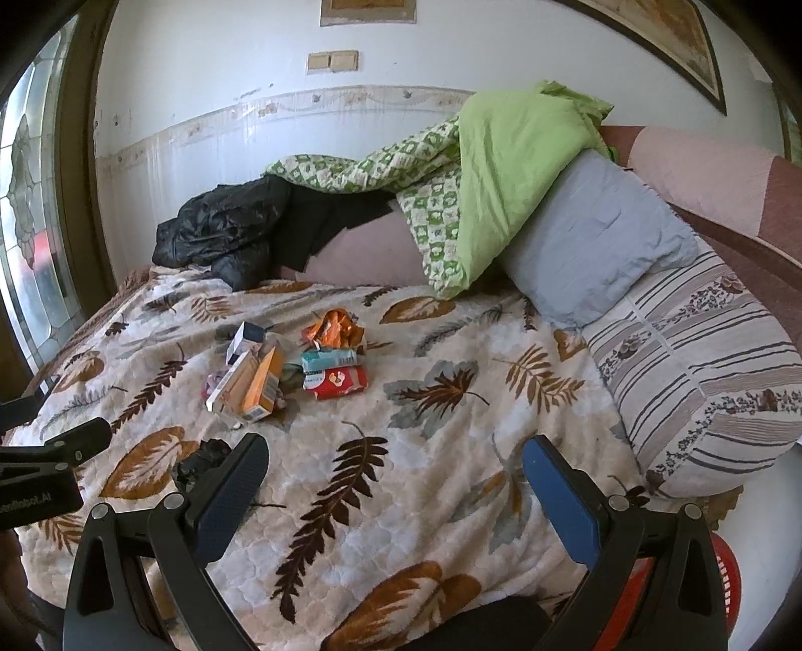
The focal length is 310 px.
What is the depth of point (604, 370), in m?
0.450
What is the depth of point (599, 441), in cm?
32.5
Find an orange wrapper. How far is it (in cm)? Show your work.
Position in the image: (335, 331)
Edge pixels: (333, 310), (333, 348)
Apparent size = 348 - 310 = 38 px
Actual size ~ 5.6 cm
Distance from the camera = focal length * actual size / apparent size = 310 * 5.6 / 38 = 45.7 cm
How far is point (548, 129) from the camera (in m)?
0.444
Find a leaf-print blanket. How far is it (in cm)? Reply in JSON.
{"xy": [396, 514], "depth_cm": 26.1}
